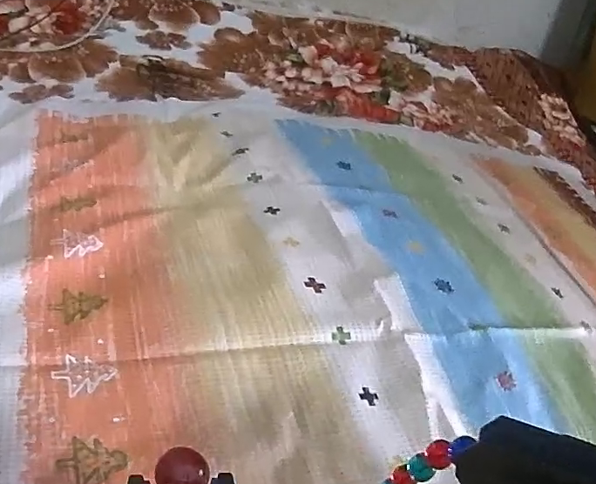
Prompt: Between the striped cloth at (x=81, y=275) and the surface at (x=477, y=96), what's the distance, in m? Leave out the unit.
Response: 0.914

